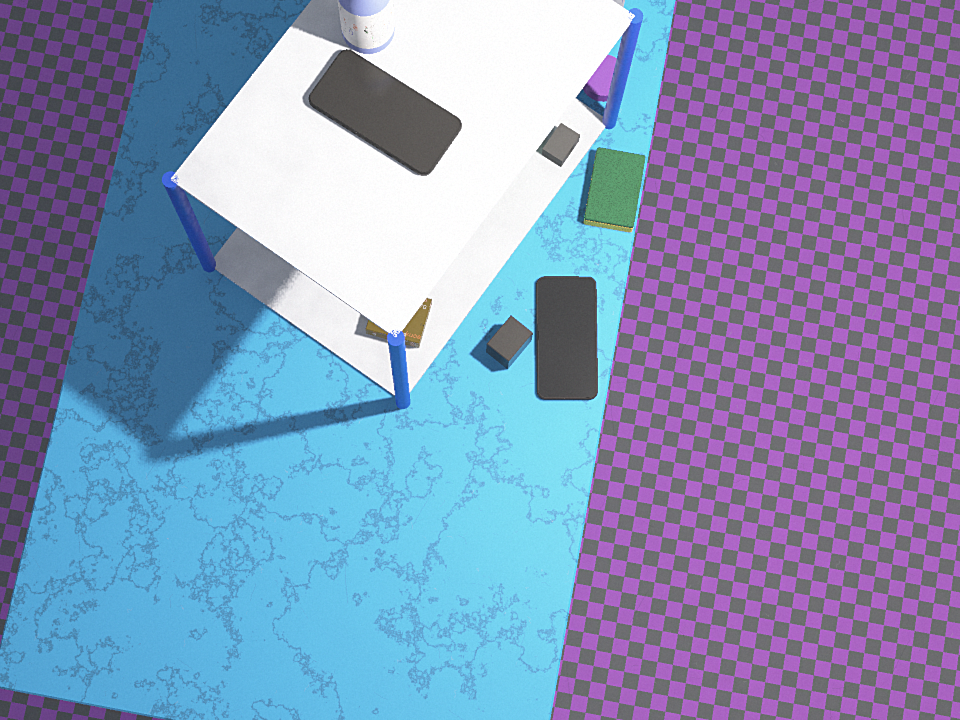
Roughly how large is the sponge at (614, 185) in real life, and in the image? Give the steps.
Real size ≈ 9.5 cm
Edge pixels: (607, 228), (621, 151)
Size in pixels = √((621 - 607)² + (228 - 151)²) = 78 px
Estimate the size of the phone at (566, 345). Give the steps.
Real size ≈ 14.5 cm
Edge pixels: (566, 276), (566, 399)
Size in pixels = 399 - 276 = 123 px
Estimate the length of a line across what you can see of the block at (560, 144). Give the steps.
Real size ≈ 4.5 cm
Edge pixels: (550, 160), (571, 129)
Size in pixels = √((571 - 550)² + (160 - 129)²) = 37 px
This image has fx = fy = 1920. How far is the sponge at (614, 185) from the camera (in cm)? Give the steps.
Depth = focal length × real size / size in pixels = 1920 × 9.5 / 78 = 233.8 cm
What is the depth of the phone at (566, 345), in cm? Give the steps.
Depth = focal length × real size / size in pixels = 1920 × 14.5 / 123 = 226.3 cm
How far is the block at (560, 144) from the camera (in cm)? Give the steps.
Depth = focal length × real size / size in pixels = 1920 × 4.5 / 37 = 233.5 cm
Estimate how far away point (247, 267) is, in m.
2.224
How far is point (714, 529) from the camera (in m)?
2.907
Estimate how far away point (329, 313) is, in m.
2.213
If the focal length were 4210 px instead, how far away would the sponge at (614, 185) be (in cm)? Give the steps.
Depth = focal length × real size / size in pixels = 4210 × 9.5 / 78 = 512.8 cm
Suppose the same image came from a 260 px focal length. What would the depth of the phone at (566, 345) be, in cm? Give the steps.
Depth = focal length × real size / size in pixels = 260 × 14.5 / 123 = 30.7 cm
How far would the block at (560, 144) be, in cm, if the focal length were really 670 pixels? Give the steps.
Depth = focal length × real size / size in pixels = 670 × 4.5 / 37 = 81.5 cm
